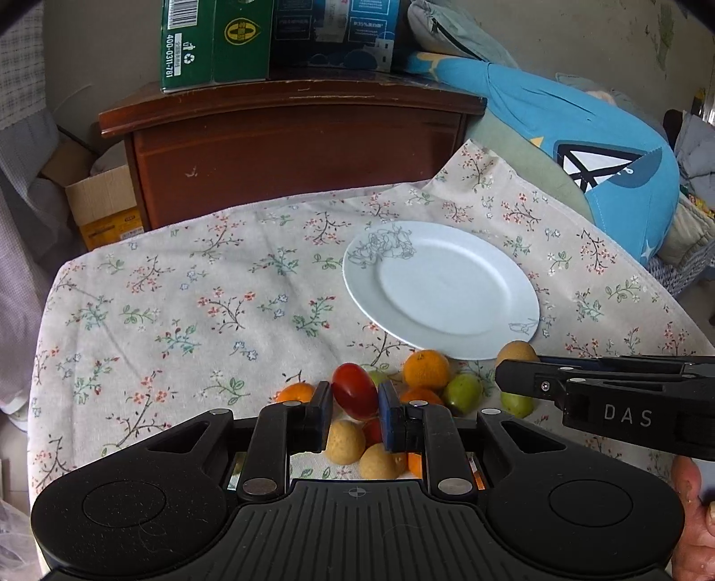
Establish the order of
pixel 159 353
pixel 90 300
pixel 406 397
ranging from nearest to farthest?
pixel 406 397
pixel 159 353
pixel 90 300

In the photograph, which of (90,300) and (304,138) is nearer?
(90,300)

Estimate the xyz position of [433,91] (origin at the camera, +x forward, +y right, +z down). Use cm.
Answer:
(35.2, 9.5, -27.6)

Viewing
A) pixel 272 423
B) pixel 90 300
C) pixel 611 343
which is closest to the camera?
pixel 272 423

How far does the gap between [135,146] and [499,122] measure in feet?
1.512

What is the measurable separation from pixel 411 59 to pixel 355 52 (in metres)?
0.115

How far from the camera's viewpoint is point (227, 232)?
13.73 inches

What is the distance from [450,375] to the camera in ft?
0.748

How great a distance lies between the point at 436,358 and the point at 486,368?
61 millimetres

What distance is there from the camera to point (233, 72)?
0.253m

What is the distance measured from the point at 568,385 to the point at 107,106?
84.4 cm

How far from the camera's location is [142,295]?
0.903 ft

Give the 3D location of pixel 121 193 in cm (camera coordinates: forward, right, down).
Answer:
(38.4, -35.4, -17.3)

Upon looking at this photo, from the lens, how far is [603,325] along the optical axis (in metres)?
0.317

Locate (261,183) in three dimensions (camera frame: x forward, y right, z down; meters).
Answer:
(0.370, -0.117, -0.151)

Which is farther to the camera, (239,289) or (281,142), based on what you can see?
(281,142)

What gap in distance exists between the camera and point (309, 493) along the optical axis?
0.059 meters

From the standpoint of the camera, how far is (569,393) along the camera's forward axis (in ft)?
0.362

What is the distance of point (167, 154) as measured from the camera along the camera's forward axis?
0.290 metres

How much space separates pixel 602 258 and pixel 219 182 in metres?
0.447

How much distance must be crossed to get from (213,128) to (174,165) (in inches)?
2.33

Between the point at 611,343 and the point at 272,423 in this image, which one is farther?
the point at 611,343

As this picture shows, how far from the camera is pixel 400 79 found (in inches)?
15.16
